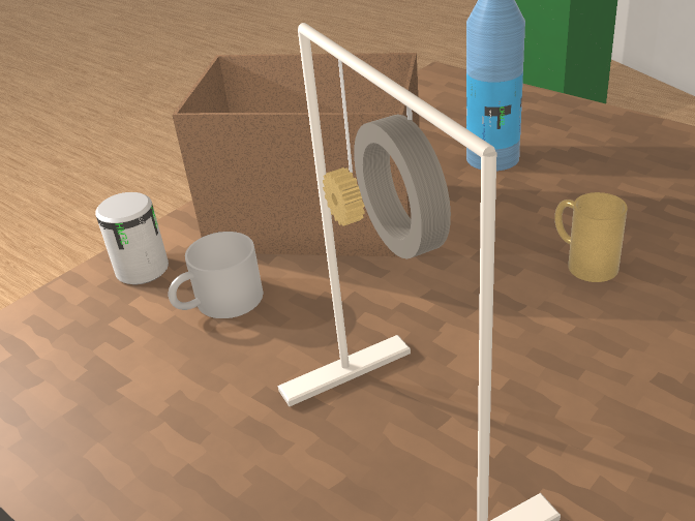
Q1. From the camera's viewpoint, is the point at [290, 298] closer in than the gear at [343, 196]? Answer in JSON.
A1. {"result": false}

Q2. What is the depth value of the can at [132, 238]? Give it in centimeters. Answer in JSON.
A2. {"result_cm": 107.6}

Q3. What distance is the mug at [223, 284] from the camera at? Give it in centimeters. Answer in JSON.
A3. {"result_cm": 101.5}

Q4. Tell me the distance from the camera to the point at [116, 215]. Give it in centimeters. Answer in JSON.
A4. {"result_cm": 106.6}

